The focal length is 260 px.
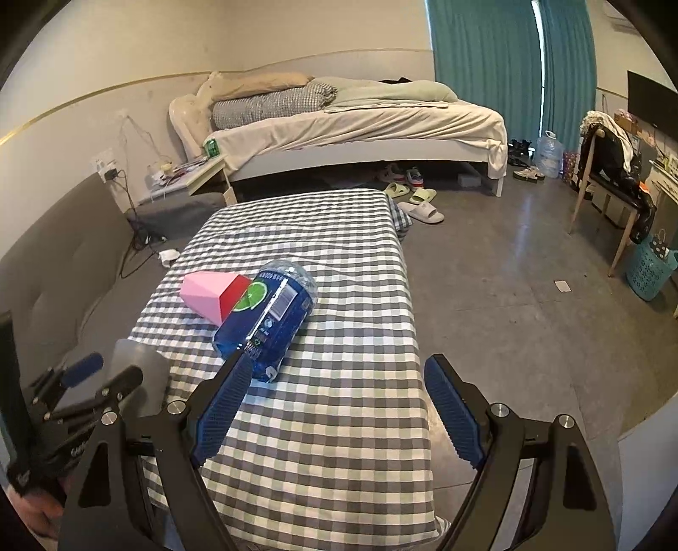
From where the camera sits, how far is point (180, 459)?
0.049 meters

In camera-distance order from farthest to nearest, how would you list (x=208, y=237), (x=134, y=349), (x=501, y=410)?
(x=208, y=237) → (x=134, y=349) → (x=501, y=410)

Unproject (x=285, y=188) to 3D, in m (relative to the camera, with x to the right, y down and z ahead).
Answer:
(-0.397, -0.716, 1.835)

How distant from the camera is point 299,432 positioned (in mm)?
194

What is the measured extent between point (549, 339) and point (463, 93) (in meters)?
2.831

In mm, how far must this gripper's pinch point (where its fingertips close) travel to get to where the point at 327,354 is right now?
126

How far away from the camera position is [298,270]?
25.9 cm

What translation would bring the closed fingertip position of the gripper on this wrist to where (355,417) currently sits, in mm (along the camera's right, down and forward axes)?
(13, 75, 70)

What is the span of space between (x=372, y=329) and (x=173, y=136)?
1.833 metres

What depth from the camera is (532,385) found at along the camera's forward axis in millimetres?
611

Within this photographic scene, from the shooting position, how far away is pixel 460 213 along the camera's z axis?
134.9cm

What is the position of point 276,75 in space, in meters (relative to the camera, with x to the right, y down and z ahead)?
(-0.435, -1.449, 1.339)

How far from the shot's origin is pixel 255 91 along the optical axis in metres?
1.360

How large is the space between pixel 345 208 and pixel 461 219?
3.578 feet

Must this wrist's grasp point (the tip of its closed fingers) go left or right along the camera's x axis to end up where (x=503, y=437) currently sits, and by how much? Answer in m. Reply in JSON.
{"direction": "right", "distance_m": 0.047}

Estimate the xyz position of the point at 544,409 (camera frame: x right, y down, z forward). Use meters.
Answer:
(0.626, 0.381, 0.544)

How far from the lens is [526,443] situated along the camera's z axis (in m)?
0.054

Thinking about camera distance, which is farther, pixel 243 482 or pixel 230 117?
pixel 230 117

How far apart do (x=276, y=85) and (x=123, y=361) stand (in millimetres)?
1829

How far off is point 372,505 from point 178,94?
216.5 cm

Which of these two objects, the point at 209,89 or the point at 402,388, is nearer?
the point at 402,388

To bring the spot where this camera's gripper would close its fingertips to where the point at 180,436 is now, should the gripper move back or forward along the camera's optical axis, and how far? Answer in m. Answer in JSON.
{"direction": "back", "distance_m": 0.071}

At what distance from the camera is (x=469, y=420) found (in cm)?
6.7

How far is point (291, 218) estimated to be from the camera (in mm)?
467

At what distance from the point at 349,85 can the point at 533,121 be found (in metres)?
2.433

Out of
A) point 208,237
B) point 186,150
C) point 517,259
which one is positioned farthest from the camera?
point 186,150

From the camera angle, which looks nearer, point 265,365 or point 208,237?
point 265,365
